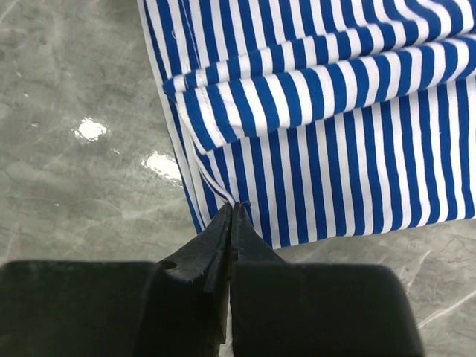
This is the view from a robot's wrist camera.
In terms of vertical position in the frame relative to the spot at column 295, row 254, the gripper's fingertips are further up.
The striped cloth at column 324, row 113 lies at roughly 12.7 cm from the camera.
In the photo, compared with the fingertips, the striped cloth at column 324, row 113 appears higher.
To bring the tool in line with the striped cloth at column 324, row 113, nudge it right.
